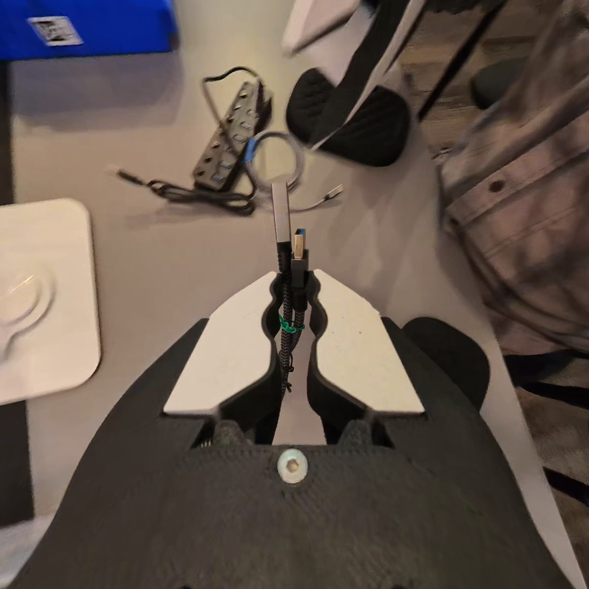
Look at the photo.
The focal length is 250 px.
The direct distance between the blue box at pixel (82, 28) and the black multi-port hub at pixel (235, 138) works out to 9.5 inches.
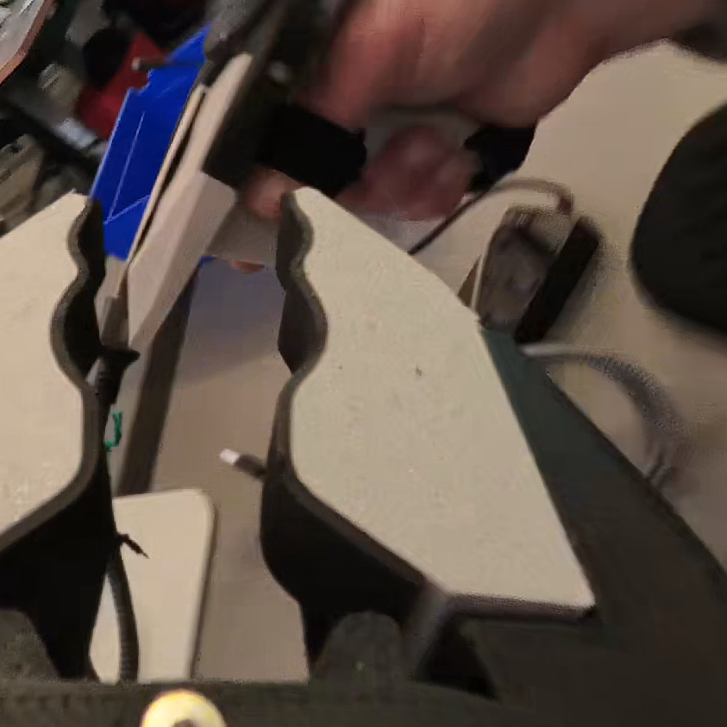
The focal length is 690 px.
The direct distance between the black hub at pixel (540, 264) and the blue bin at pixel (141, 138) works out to 18.4 inches.
